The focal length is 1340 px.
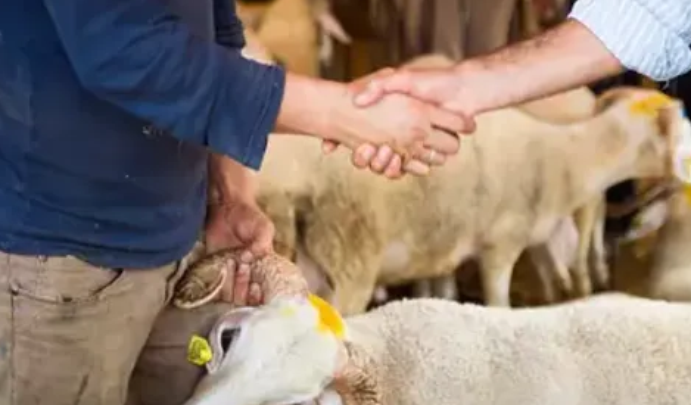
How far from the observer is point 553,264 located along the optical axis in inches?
148

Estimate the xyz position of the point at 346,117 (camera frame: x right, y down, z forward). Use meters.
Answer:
(0.00, -0.10, 1.57)

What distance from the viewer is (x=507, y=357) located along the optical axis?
2232 millimetres

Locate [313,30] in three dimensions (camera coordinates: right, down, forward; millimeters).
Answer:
(-114, -608, 4709)

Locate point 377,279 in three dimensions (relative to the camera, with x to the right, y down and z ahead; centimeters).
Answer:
(8, 19, 336)

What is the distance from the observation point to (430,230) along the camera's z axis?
3.35m

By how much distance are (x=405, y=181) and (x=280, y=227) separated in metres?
0.35

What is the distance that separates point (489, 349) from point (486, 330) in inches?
1.9

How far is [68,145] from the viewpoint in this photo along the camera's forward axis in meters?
1.50

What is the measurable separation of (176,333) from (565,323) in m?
0.80

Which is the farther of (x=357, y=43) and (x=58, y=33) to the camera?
(x=357, y=43)

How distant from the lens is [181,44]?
1.39 m

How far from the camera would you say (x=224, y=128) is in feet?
4.67

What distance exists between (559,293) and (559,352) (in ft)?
5.00

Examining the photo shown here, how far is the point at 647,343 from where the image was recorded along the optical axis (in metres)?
2.27

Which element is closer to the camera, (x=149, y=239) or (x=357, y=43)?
(x=149, y=239)

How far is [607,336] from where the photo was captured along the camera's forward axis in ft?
7.52

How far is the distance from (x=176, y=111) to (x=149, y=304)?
13.2 inches

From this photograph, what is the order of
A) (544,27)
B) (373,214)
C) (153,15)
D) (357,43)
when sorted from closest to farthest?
(153,15)
(373,214)
(544,27)
(357,43)

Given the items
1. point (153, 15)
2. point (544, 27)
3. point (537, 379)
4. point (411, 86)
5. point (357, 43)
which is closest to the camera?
point (153, 15)

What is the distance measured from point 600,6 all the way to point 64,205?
650 millimetres

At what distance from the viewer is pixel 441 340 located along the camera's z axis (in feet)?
7.28

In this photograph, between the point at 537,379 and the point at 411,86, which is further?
the point at 537,379
